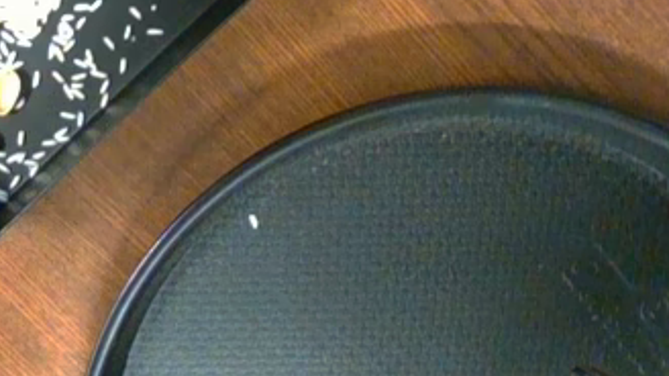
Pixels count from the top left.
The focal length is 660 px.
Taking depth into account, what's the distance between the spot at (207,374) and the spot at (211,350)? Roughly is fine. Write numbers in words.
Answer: Thirteen millimetres
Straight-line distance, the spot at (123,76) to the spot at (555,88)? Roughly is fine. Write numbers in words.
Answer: One hundred ninety-six millimetres
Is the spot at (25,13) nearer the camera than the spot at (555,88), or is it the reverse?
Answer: The spot at (25,13)
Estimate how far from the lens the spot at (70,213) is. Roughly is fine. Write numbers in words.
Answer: Two hundred ninety-five millimetres
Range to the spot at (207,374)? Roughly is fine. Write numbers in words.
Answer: Three hundred twenty millimetres
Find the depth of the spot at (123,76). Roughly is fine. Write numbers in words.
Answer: Two hundred eighty-three millimetres
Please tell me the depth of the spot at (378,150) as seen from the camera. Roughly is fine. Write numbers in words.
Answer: Three hundred six millimetres
